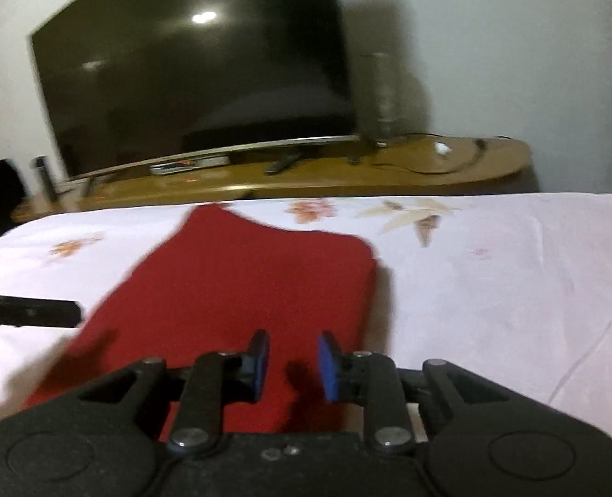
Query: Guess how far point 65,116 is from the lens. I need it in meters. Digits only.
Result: 1.026
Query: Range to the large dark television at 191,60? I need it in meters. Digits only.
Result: 0.833
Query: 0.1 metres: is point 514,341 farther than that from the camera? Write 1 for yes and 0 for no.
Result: 1
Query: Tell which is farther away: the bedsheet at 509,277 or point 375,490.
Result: bedsheet at 509,277
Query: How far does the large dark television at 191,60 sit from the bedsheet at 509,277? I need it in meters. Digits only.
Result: 0.939
